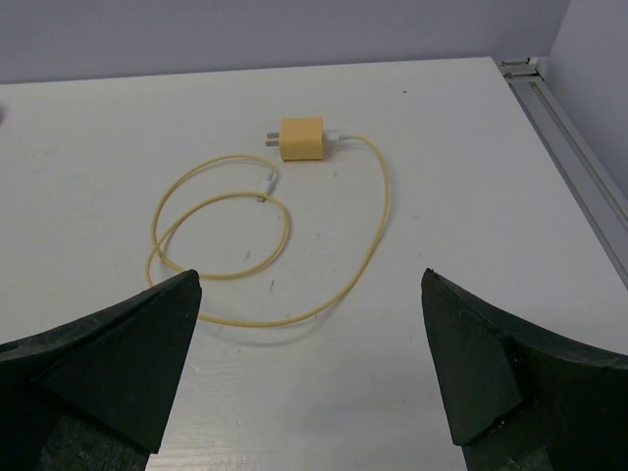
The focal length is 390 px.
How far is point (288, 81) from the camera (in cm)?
47.9
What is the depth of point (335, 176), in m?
0.37
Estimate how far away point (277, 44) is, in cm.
48.2
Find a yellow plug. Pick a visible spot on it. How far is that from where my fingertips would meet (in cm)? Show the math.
Where the fingertips would meet: at (307, 281), depth ≈ 14.9 cm
Yellow plug: at (299, 136), depth ≈ 37.1 cm
Forward = object depth − fingertip depth = 37.1 − 14.9 = 22.2 cm
Right of the fingertips ≈ -1.6 cm
Down from the fingertips ≈ -11.1 cm
Total distance = √(forward² + right² + down²) = √(22.2² + (-1.6)² + (-11.1)²) = 24.9 cm
